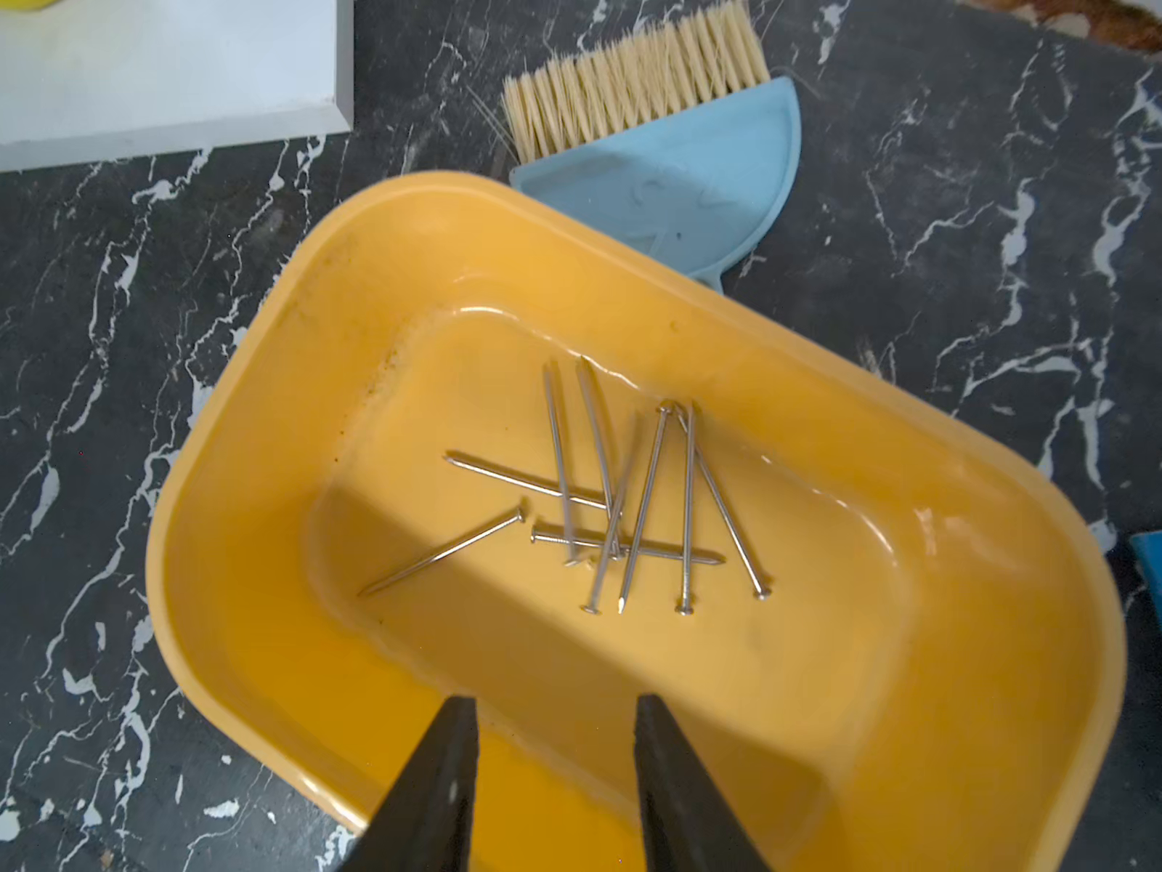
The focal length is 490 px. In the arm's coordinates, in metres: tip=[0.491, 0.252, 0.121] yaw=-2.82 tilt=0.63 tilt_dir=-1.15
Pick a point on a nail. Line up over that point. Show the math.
Nail: at (514, 516)
Where the gripper would land: (574, 622)
Offset right in the picture ≈ -0.024 m
Offset up in the picture ≈ 0.039 m
Picture right, in the arm's axes = (cos(yaw), sin(yaw)) = (cos(-2.82), sin(-2.82)) = (-0.949, -0.316)
Picture up, in the arm's axes = (-sin(yaw), cos(yaw)) = (0.316, -0.949)
Move = offset right × picture right + offset up × picture up = -0.024 × (-0.949, -0.316) + 0.039 × (0.316, -0.949) = (0.035, -0.029) m
New position = tip + move = (0.491, 0.252) + (0.035, -0.029) = (0.526, 0.223) m
Length of the move = √(0.035² + (-0.029)²) = 0.045 m
Already lined up (within 0.02 m)? 0.045 ≥ 0.02, so no
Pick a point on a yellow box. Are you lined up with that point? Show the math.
Yellow box: at (897, 703)
Where the gripper would land: (574, 622)
Offset right in the picture ≈ 0.113 m
Offset up in the picture ≈ -0.021 m
Picture right, in the arm's axes = (cos(yaw), sin(yaw)) = (cos(-2.82), sin(-2.82)) = (-0.949, -0.316)
Picture up, in the arm's axes = (-sin(yaw), cos(yaw)) = (0.316, -0.949)
Move = offset right × picture right + offset up × picture up = 0.113 × (-0.949, -0.316) + (-0.021) × (0.316, -0.949) = (-0.114, -0.016) m
New position = tip + move = (0.491, 0.252) + (-0.114, -0.016) = (0.377, 0.236) m
Length of the move = √((-0.114)² + (-0.016)²) = 0.115 m
Lined up (within 0.02 m)? 0.115 ≥ 0.02, so no
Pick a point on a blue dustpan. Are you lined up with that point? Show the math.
Blue dustpan: at (679, 186)
Where the gripper would land: (574, 622)
Offset right in the picture ≈ 0.044 m
Offset up in the picture ≈ 0.170 m
Picture right, in the arm's axes = (cos(yaw), sin(yaw)) = (cos(-2.82), sin(-2.82)) = (-0.949, -0.316)
Picture up, in the arm's axes = (-sin(yaw), cos(yaw)) = (0.316, -0.949)
Move = offset right × picture right + offset up × picture up = 0.044 × (-0.949, -0.316) + 0.170 × (0.316, -0.949) = (0.012, -0.175) m
New position = tip + move = (0.491, 0.252) + (0.012, -0.175) = (0.503, 0.077) m
Length of the move = √(0.012² + (-0.175)²) = 0.175 m
Lined up (within 0.02 m)? 0.175 ≥ 0.02, so no
